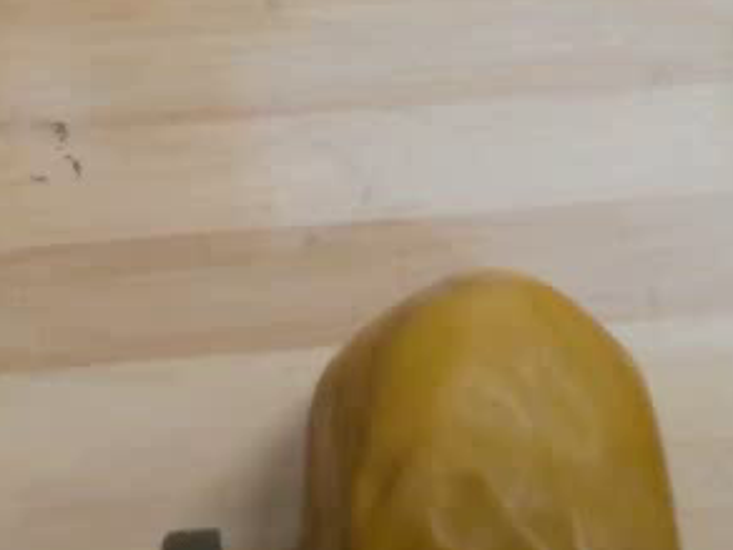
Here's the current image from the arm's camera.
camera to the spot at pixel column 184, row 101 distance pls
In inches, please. 11.2 inches
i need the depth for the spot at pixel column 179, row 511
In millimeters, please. 252 millimeters
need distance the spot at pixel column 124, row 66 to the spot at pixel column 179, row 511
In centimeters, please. 8.8 centimeters
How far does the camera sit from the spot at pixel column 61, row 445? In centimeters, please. 25.5 centimeters
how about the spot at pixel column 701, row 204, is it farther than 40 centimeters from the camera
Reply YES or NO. NO
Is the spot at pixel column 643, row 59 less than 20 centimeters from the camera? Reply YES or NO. NO
